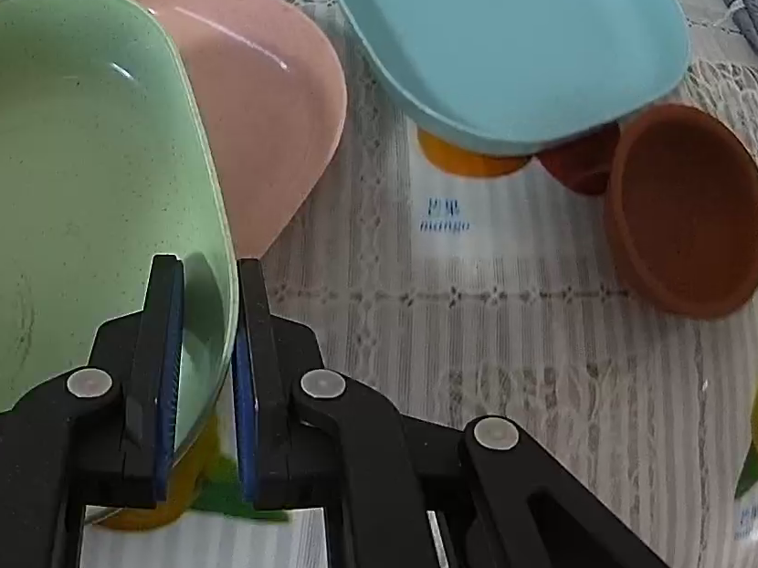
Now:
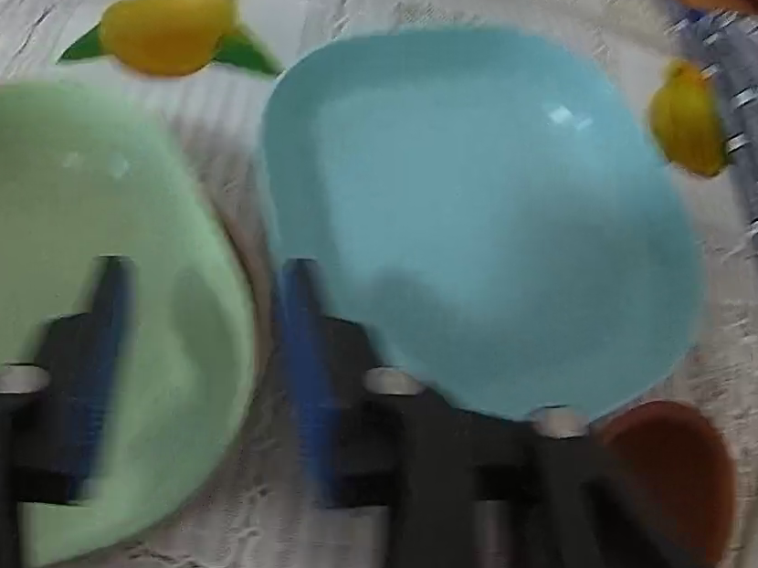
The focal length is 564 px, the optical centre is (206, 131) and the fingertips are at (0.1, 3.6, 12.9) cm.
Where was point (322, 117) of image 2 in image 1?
out of view
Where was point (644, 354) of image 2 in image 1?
[650, 79]
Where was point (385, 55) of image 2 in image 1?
out of view
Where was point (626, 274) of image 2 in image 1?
[623, 27]
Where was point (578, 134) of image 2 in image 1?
out of view
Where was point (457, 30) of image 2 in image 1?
out of view
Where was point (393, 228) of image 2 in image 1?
[432, 20]
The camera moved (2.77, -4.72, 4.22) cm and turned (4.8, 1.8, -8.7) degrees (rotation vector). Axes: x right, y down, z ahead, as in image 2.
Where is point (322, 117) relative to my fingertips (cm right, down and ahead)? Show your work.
Same point in image 1: out of view, so can't triangulate
Estimated depth ≈ 18.8 cm
Right of the camera = (x − centre x) × depth / focal length = (322 − 206) × 18.8 / 564 = 3.9 cm
Down from the camera = (y − centre y) × depth / focal length = (117 − 131) × 18.8 / 564 = -0.5 cm
Offset = (right, down, depth) − fingertips = (3.9, -0.5, 18.8) − (0.1, 3.6, 12.9) = (3.8, -4.1, 5.9) cm
If I closed now, would that point be between the fingertips? no
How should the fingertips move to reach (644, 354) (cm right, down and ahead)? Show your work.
Same point in image 1: (650, 79)
Lens distortion: too large to triangulate
Estimated depth ≈ 11.8 cm
Right of the camera ≈ 12.8 cm
Down from the camera ≈ 6.5 cm
Offset = (right, down, depth) − fingertips = (12.8, 6.5, 11.8) − (0.1, 3.6, 12.9) = (12.7, 2.9, -1.1) cm
If I closed now, would that point be between the fingertips? no
